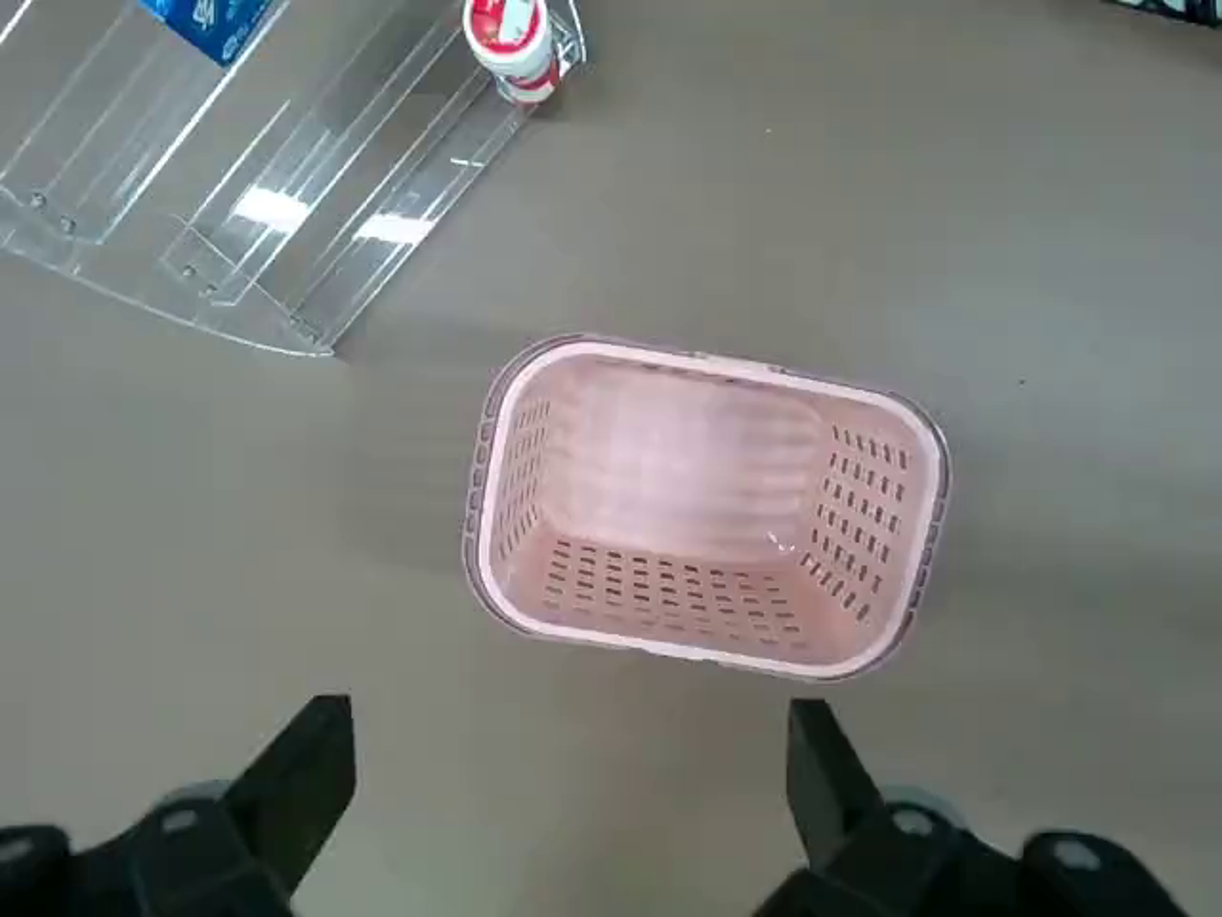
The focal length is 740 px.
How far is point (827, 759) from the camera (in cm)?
11.4
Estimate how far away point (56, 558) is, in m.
0.647
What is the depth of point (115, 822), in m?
0.697
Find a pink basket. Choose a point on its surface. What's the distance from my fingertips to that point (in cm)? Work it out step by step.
Where the fingertips would meet: pixel (575, 709), depth: about 15.6 cm
Pink basket: pixel (673, 505), depth: about 64.4 cm
Forward = object depth - fingertip depth = 64.4 - 15.6 = 48.8 cm
Right of the fingertips: about 5.9 cm
Down from the fingertips: about -1.9 cm
Total distance = sqrt(forward^2 + right^2 + down^2) = sqrt(48.8^2 + 5.9^2 + (-1.9)^2) = 49.2 cm
